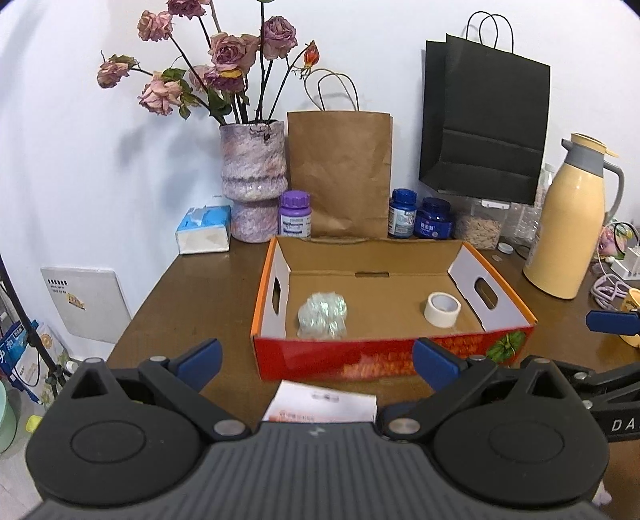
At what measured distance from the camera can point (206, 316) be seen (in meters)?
0.40

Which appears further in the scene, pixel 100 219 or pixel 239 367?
pixel 100 219

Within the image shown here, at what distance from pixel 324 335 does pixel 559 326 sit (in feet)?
1.32

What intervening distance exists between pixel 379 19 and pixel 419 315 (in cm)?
59.1

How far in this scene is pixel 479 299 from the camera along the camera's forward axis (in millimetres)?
405

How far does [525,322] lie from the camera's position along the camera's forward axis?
11.81 inches

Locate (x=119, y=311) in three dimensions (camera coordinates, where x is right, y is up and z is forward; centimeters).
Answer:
(-67.5, -14.9, 84.2)

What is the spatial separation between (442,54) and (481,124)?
0.515 ft

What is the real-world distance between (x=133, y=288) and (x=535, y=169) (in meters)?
1.12

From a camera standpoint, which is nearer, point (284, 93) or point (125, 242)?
point (284, 93)

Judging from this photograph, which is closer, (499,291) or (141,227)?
(499,291)

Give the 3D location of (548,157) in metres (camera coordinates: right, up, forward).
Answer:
(0.617, 0.293, 0.581)

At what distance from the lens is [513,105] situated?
1.436 ft

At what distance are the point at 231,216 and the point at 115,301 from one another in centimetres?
58.6

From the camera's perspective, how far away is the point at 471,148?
49.2 cm

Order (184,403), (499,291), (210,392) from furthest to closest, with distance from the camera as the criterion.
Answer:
(499,291)
(210,392)
(184,403)

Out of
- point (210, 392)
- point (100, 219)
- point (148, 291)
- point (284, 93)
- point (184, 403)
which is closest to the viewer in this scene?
point (184, 403)

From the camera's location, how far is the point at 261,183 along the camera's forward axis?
52.8cm

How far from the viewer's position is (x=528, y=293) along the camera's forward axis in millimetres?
464

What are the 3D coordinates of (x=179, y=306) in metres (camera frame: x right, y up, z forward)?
(-0.209, -0.059, 0.414)

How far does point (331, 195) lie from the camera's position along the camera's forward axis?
1.925 ft

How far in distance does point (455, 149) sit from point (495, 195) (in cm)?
13.4

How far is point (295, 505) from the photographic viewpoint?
3.7 cm
